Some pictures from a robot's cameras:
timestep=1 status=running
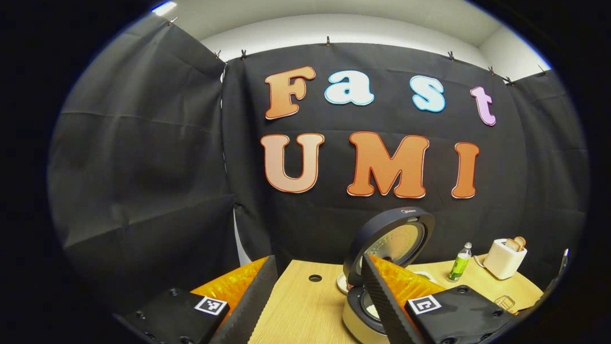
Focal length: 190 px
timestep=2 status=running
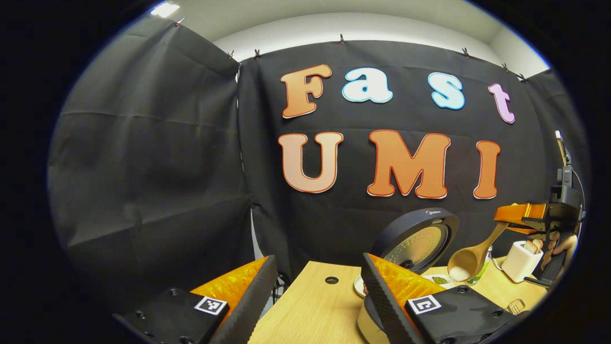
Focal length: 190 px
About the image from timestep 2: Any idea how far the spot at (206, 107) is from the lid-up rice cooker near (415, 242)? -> 1.039 m
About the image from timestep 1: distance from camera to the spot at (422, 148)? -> 0.699 m
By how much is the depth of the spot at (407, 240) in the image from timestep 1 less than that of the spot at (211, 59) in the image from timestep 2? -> 0.351 m
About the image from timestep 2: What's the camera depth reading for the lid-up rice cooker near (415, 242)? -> 0.334 m
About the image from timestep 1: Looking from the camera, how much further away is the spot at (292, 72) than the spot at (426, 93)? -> 0.202 m
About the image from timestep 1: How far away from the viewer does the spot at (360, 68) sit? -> 0.773 m
